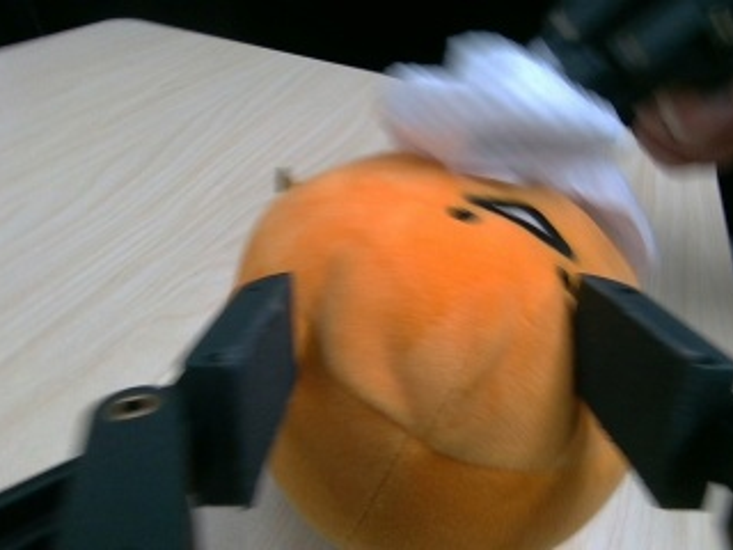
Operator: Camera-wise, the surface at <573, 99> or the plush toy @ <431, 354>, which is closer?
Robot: The plush toy @ <431, 354>
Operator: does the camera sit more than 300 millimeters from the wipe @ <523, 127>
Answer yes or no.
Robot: No
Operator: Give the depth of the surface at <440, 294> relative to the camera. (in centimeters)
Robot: 10.1 centimeters
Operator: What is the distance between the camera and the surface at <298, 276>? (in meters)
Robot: 0.099 meters
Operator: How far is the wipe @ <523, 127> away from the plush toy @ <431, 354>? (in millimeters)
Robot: 67 millimeters
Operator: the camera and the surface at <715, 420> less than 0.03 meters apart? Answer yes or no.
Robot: No
